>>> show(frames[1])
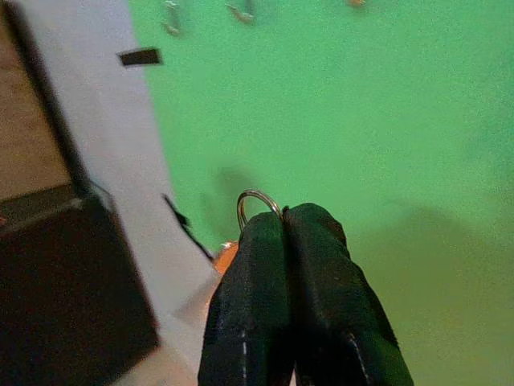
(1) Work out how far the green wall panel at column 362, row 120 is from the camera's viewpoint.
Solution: About 186mm from the camera.
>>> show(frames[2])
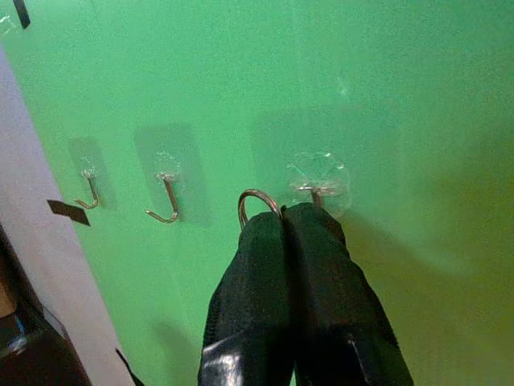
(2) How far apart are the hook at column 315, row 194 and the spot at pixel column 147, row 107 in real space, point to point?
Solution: 97mm
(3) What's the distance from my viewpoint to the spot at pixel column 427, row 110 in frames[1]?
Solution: About 157mm.
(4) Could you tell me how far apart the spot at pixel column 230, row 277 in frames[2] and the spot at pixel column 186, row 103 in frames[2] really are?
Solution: Around 92mm.
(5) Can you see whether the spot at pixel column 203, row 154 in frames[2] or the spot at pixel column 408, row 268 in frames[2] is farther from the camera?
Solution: The spot at pixel column 203, row 154 in frames[2], I'd say.
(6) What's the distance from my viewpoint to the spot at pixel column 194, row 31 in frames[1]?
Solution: It's about 263mm away.
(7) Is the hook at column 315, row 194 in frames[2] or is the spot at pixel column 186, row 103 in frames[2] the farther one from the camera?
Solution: Farther: the spot at pixel column 186, row 103 in frames[2]
